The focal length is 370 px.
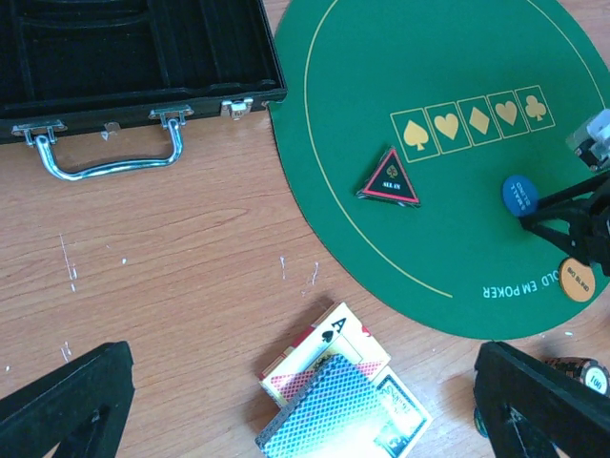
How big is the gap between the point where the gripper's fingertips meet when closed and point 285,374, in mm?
213

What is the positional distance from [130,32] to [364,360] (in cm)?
34.0

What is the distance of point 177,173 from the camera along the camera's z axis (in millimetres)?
319

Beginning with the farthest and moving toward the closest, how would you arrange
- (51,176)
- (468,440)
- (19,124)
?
(468,440)
(51,176)
(19,124)

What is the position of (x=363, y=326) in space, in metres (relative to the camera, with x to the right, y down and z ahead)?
(0.053, 0.081, 0.316)

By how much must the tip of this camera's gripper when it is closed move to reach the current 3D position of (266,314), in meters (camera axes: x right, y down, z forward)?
(-0.031, 0.037, 0.222)

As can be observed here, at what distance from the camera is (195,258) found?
1.018ft

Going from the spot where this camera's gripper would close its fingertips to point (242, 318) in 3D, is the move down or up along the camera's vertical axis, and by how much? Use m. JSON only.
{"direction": "down", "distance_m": 0.039}

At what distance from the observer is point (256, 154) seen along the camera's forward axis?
343mm

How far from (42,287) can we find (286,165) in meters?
0.219

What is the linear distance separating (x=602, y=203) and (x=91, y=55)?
1.500 ft

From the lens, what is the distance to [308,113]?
0.364 m

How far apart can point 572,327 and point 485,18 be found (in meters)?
0.380

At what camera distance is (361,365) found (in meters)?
0.309

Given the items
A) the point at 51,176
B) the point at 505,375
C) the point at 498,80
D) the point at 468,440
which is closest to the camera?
the point at 505,375

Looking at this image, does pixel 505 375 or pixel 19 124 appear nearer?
pixel 505 375

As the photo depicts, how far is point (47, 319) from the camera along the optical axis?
272 millimetres

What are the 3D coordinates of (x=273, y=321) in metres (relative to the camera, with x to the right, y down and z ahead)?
(-0.024, 0.077, 0.318)

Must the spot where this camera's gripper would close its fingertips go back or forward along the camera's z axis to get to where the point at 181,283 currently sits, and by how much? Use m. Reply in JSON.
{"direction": "forward", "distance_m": 0.208}

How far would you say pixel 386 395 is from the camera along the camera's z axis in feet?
1.021

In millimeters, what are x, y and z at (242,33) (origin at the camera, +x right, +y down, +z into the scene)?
(-53, -179, 336)

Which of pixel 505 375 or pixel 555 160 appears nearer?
pixel 505 375

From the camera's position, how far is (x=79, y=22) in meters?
0.298

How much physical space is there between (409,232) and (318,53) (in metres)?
0.203

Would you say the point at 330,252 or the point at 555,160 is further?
the point at 555,160

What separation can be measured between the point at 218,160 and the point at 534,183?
0.356 m

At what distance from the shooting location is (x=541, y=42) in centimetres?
47.8
